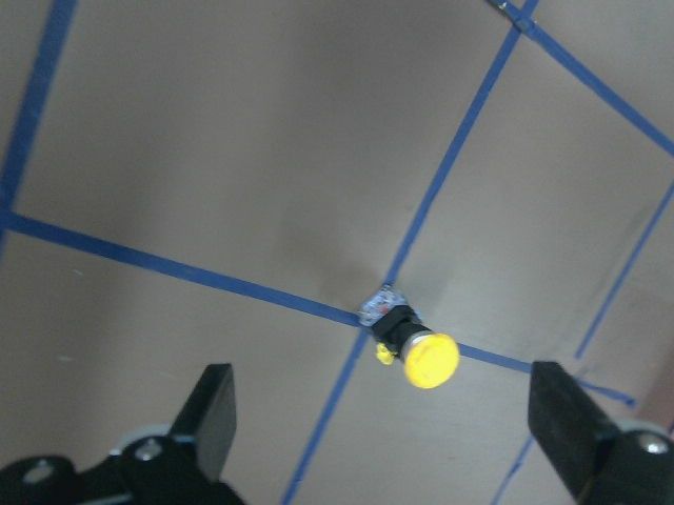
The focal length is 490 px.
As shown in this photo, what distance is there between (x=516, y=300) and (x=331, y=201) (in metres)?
0.205

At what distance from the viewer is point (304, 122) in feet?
0.975

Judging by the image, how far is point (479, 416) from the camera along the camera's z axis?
0.468m

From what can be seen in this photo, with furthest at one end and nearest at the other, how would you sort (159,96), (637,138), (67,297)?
(637,138) > (67,297) > (159,96)

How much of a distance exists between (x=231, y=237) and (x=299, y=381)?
0.129m

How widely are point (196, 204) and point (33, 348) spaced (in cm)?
12.6

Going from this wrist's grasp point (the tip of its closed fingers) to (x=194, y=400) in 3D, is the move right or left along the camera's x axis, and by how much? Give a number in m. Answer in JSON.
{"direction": "left", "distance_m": 0.048}

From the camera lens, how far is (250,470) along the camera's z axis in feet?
1.254

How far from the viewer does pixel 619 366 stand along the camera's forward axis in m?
0.533

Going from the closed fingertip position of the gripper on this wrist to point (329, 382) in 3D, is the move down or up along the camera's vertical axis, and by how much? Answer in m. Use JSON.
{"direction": "down", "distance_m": 0.063}

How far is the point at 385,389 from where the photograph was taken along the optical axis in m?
0.407

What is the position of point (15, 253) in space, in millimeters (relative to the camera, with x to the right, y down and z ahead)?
(-176, 1, 262)

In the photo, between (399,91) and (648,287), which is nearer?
(399,91)

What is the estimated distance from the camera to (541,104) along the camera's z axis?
14.20 inches

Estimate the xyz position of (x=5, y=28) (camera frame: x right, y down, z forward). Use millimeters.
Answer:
(-156, -102, 225)

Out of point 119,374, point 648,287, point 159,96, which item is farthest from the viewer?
point 648,287

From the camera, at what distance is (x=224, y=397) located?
0.437ft

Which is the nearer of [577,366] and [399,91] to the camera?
[399,91]

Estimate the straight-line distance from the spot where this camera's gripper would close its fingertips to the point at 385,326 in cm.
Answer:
16.8

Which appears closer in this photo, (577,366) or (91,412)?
(91,412)

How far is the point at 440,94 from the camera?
0.325 metres

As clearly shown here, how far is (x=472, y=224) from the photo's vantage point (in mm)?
378

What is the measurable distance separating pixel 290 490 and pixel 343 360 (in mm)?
126

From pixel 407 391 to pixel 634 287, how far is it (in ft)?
0.854

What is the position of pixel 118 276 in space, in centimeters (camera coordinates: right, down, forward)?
(-13.3, 1.5, 28.8)

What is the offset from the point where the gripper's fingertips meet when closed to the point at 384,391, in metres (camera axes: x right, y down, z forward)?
(0.021, 0.078, 0.249)

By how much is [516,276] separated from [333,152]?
20.4cm
